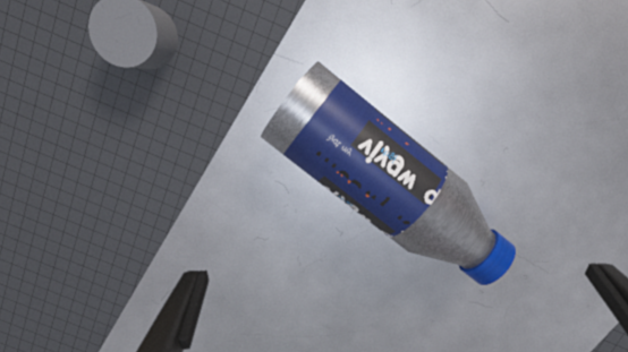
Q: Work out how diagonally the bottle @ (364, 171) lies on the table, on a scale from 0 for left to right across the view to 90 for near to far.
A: about 38 deg
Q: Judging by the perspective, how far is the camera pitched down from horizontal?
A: about 78 deg
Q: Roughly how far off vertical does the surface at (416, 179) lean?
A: about 64 deg
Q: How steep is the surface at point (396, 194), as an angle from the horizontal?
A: about 2 deg
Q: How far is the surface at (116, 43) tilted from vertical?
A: about 90 deg
